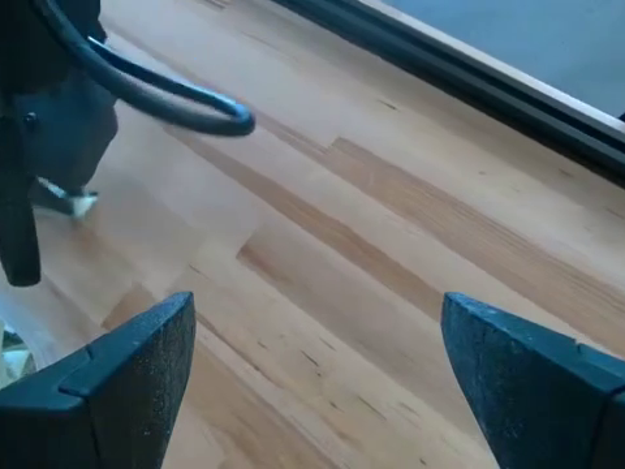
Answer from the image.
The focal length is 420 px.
1. Say whether the black frame rail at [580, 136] is left of the gripper.
No.
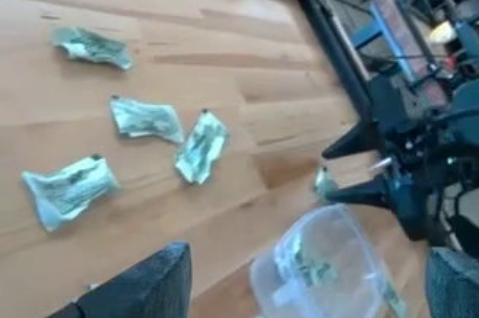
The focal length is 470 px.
2. Say whether the container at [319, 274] is left of the gripper.
No.
